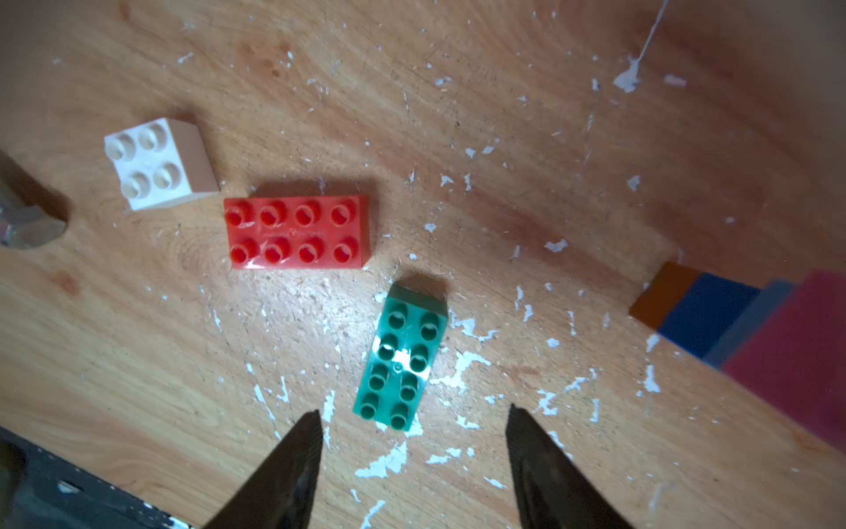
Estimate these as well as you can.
Which is nearer to the fingertips of the gripper, the red brick at (298, 234) or the green brick at (402, 362)? green brick
Seen from my wrist camera, is the white brick at (158, 162) above or below my line, and how far? Measure in cm. 6.4 up
How far apart sideways are the gripper tips and the white brick at (158, 162), and in what direction? Measure in cm. 11.7 to the left
